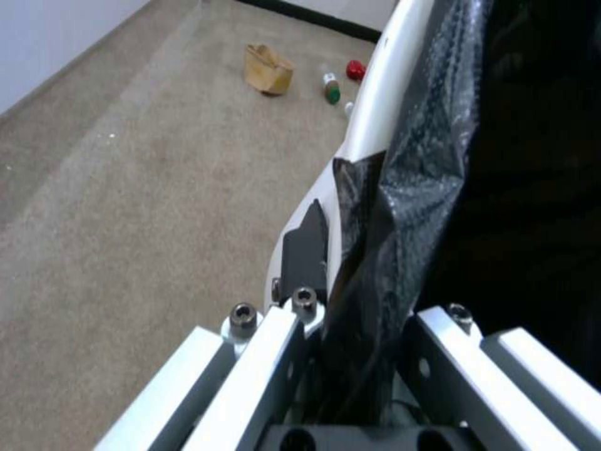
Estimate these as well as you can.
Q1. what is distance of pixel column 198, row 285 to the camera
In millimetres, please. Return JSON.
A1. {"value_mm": 496}

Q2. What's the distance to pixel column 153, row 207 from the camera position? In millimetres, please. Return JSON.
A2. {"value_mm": 575}

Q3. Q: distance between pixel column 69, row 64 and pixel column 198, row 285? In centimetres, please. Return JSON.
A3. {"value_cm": 64.5}

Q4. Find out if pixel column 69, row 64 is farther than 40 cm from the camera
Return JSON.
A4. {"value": true}

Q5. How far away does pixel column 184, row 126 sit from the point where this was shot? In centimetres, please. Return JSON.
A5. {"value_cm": 75.5}

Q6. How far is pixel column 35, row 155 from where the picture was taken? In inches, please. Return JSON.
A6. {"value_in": 23.1}

